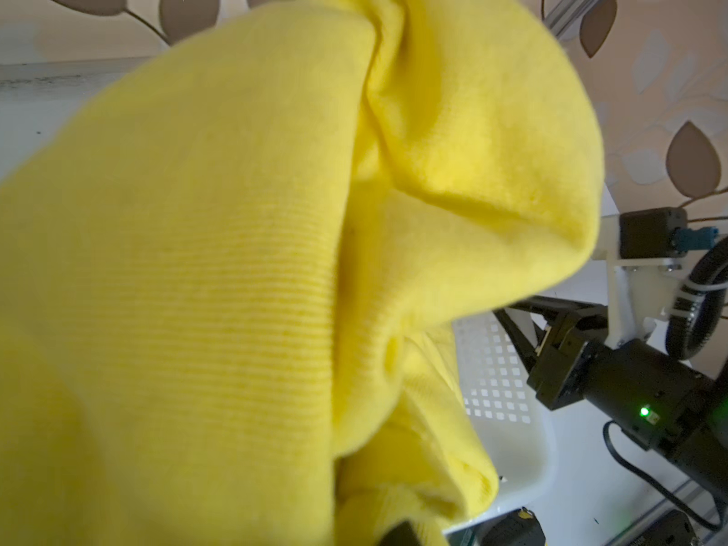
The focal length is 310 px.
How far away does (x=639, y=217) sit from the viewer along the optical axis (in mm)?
238

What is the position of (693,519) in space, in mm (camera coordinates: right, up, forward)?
(439, -310, 454)

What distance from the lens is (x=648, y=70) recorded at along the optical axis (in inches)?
23.48

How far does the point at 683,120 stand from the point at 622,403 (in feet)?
1.940

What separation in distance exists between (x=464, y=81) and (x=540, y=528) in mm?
445

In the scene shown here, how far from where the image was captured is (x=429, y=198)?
0.272ft

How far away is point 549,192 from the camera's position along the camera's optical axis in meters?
0.084

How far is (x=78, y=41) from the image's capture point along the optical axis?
327 mm

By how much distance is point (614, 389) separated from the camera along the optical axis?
0.238 meters

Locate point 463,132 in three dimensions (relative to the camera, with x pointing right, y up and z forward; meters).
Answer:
(0.025, 0.034, 0.080)

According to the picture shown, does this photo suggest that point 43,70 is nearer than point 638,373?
No

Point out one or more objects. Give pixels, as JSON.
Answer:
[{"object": "cloth", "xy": [232, 283]}]

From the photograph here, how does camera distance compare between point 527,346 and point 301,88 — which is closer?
point 301,88

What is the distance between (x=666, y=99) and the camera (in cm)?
58.5

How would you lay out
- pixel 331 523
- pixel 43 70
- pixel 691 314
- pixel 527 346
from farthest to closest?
pixel 43 70 → pixel 527 346 → pixel 691 314 → pixel 331 523

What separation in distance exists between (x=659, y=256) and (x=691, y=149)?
51.8 centimetres

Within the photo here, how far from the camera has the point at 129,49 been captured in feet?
1.165

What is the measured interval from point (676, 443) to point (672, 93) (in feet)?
2.074
